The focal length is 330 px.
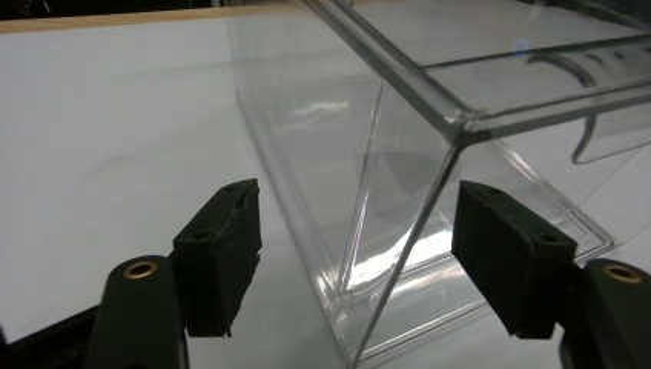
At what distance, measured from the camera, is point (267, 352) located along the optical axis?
12.6cm

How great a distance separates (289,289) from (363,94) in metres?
0.10

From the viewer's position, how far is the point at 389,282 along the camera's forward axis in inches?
2.82

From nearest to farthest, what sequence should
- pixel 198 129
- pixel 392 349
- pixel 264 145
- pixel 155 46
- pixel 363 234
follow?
pixel 363 234 < pixel 392 349 < pixel 264 145 < pixel 198 129 < pixel 155 46

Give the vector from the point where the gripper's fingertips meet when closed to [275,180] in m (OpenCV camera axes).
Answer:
(-0.037, -0.010, 0.068)

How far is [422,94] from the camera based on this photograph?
0.156 feet

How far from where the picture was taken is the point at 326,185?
0.345ft

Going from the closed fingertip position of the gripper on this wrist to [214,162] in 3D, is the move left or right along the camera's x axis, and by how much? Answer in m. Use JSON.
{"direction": "left", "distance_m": 0.073}

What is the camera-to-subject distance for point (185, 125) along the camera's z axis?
0.692ft

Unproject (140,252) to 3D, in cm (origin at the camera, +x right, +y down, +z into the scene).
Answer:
(-8.3, 3.1, 14.9)

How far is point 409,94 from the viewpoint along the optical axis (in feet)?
0.16

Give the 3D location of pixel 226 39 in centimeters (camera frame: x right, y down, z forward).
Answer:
(-8.8, -12.9, 29.4)

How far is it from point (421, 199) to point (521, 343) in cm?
12.1

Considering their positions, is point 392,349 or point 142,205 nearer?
point 392,349

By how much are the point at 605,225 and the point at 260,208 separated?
185 millimetres

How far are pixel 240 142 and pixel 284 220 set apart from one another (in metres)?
0.07

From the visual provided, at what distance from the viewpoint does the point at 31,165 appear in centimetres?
17.9

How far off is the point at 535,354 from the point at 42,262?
21.0 centimetres

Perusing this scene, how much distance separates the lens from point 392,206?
6.4 cm

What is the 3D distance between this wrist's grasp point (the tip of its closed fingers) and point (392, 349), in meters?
0.06

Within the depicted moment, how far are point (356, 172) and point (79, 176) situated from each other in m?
0.17

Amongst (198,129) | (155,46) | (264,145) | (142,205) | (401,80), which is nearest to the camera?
(401,80)

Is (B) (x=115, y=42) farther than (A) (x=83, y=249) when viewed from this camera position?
Yes

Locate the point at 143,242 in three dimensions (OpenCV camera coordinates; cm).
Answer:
(-8.4, 2.6, 15.3)

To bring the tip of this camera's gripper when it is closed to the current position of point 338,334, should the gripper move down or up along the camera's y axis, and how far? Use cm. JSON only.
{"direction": "down", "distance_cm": 5.2}

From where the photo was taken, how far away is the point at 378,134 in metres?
0.06
